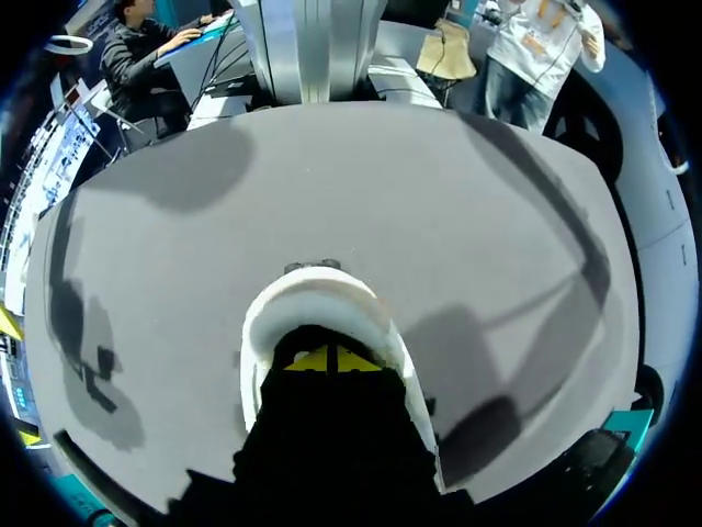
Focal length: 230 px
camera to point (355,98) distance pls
about 57.1 centimeters
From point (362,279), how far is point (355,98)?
about 63.8 centimeters
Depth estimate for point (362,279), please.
about 18.6 centimeters
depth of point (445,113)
about 26.3 centimeters
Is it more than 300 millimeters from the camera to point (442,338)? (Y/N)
N
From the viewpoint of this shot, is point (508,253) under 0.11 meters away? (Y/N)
N
